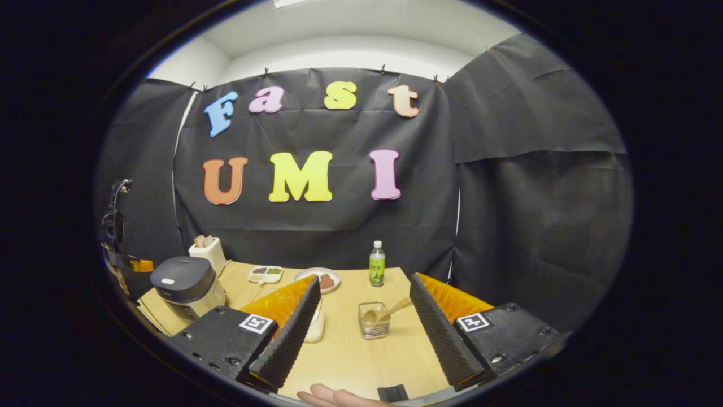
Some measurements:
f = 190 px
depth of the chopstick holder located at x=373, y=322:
0.371 m.
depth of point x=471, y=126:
0.750 m.
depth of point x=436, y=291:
0.109 m.
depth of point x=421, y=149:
0.948 m.
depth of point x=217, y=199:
0.805 m.
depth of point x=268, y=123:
0.831 m.
